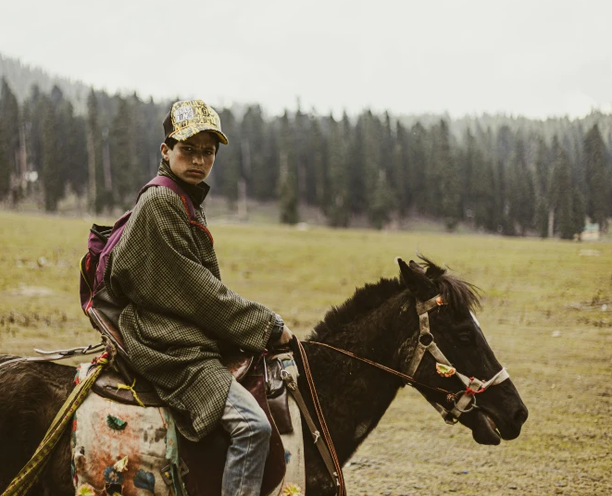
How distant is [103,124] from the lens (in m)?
52.5

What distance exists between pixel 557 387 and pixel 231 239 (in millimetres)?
17581

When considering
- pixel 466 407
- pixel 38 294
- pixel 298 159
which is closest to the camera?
pixel 466 407

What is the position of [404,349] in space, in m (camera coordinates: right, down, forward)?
(0.59, 0.60, 2.93)

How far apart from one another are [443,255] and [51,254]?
40.4 ft

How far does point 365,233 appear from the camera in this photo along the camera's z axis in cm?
2538

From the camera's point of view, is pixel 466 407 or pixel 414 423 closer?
pixel 466 407

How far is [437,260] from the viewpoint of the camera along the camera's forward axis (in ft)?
41.1

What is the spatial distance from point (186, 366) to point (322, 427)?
2.77ft

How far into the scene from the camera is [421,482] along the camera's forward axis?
5290mm

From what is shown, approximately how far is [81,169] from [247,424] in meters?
52.5

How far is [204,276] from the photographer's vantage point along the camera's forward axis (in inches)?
96.5

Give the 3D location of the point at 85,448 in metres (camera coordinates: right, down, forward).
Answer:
(-1.13, 1.02, 2.51)

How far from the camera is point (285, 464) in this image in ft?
8.36

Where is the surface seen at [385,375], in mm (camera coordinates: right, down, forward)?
(482, 771, 2973)

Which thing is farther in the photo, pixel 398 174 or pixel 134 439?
pixel 398 174

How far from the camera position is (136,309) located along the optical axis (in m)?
2.52

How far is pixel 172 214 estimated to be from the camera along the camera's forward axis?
2.42 metres

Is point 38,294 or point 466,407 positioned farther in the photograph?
point 38,294

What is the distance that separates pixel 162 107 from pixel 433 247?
6647cm

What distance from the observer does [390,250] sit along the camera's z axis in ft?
58.5

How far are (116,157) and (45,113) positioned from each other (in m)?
7.85

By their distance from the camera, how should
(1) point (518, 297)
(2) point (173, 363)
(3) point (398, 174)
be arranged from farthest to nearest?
(3) point (398, 174)
(1) point (518, 297)
(2) point (173, 363)
